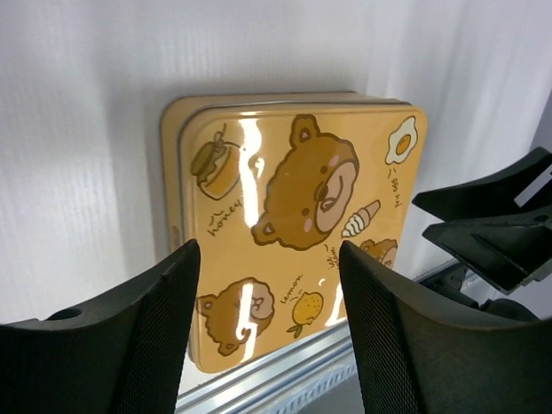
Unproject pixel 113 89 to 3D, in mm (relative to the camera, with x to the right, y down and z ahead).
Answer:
(-90, -65, 191)

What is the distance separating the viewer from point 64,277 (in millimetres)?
214

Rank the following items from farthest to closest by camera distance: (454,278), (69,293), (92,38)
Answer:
(454,278) > (69,293) > (92,38)

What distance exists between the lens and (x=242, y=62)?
228 millimetres

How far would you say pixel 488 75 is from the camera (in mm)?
411

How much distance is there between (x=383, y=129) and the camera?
23.2 cm

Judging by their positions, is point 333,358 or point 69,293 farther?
point 333,358

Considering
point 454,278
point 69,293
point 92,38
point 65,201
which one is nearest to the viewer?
point 92,38

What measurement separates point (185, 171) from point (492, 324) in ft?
0.483

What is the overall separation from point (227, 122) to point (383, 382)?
0.132 meters

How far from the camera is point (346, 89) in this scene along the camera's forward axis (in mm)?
288

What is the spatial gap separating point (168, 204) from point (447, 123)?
0.332m

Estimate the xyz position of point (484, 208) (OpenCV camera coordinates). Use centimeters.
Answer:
(19.9, 0.2, 32.9)

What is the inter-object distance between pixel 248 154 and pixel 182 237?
0.060m

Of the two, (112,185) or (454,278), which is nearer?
(112,185)

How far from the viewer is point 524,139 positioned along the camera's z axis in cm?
54.4

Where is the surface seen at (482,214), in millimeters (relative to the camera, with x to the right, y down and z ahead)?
(199, 7, 332)

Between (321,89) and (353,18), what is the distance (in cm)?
5.8

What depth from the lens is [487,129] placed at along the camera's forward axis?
1.512ft

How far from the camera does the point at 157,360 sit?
0.302ft

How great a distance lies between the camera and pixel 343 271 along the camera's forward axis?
0.454 feet

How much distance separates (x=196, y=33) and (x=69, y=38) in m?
0.067

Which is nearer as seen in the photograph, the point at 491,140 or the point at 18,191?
the point at 18,191
